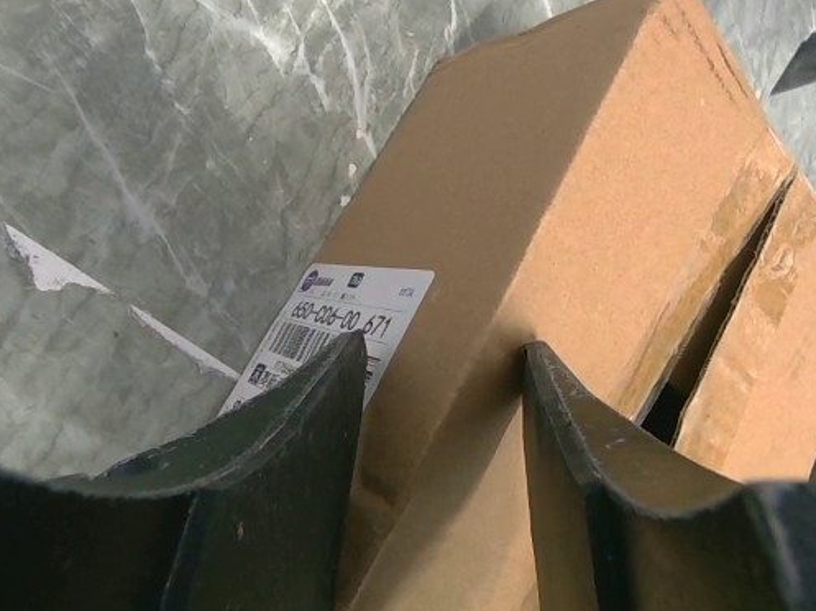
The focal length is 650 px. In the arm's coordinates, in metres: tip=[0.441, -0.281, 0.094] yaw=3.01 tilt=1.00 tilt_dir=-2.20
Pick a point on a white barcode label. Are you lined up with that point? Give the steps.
White barcode label: at (339, 298)
Going straight down, the gripper lands at: (440, 353)
Gap right in the picture: about -0.002 m
Gap up in the picture: about 0.010 m
Picture right, in the arm's axes = (cos(yaw), sin(yaw)) = (cos(3.01), sin(3.01)) = (-0.991, 0.131)
Picture up, in the arm's axes = (-sin(yaw), cos(yaw)) = (-0.131, -0.991)
Move = gap right * picture right + gap up * picture up = -0.002 * (-0.991, 0.131) + 0.010 * (-0.131, -0.991) = (0.001, -0.010) m
Goal = tip + move = (0.441, -0.281) + (0.001, -0.010) = (0.442, -0.291) m
Length of the move = sqrt(0.001^2 + (-0.010)^2) = 0.010 m
Lined up (within 0.02 m)? 0.010 < 0.02, so yes
